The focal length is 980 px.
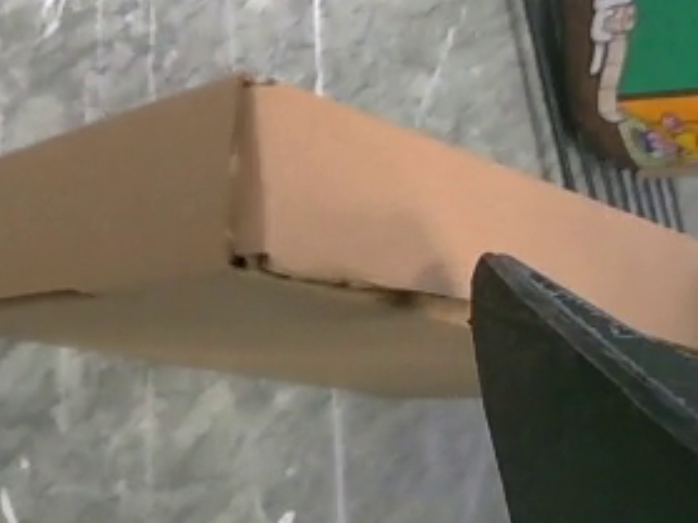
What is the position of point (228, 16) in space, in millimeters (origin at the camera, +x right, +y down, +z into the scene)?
(-40, -82, 319)

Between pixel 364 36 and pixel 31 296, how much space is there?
220 mm

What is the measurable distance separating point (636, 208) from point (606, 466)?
41.3 cm

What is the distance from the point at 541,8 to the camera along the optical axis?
18.21 inches

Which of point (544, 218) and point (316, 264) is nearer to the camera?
point (316, 264)

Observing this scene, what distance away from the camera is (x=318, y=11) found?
0.353 metres

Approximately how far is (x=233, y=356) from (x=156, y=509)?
58 mm

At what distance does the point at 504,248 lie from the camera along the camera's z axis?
0.181 metres

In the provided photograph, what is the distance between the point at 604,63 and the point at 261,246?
0.327 metres

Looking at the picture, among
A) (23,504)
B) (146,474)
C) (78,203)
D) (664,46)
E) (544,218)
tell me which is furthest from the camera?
(664,46)

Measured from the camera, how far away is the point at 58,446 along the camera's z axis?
261 mm

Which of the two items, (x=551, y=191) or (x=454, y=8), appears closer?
(x=551, y=191)

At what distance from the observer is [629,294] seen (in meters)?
0.212

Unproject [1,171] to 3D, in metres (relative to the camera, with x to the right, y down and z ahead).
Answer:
(-0.072, -0.018, 0.195)

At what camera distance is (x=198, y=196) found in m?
0.147

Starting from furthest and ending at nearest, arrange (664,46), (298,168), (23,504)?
1. (664,46)
2. (23,504)
3. (298,168)

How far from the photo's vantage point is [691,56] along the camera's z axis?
0.408m

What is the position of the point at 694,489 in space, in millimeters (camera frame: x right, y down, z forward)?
(27, 18, 83)

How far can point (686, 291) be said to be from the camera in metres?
0.233

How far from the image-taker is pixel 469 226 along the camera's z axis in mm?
175

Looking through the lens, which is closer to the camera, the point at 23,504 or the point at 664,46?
the point at 23,504

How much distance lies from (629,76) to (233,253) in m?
0.324

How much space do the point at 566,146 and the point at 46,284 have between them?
0.333m
